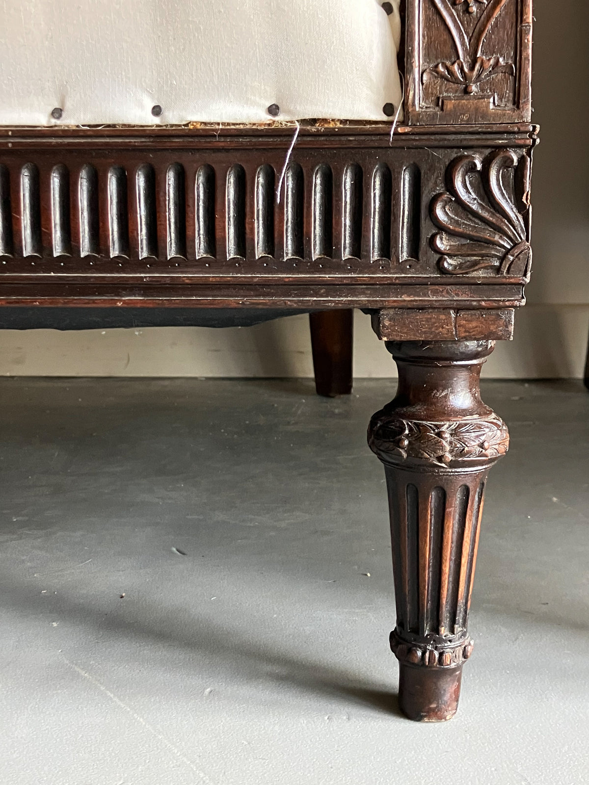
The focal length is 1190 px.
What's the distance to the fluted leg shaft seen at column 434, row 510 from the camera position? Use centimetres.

65.3 centimetres.

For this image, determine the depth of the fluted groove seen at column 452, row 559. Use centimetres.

66.0 centimetres.

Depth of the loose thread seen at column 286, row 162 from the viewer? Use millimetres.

606 millimetres.

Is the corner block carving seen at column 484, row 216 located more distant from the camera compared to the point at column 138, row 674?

No.

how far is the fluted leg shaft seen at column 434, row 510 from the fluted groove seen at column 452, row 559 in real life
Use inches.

1.2 inches.

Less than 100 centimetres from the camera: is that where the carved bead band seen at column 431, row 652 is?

Yes.

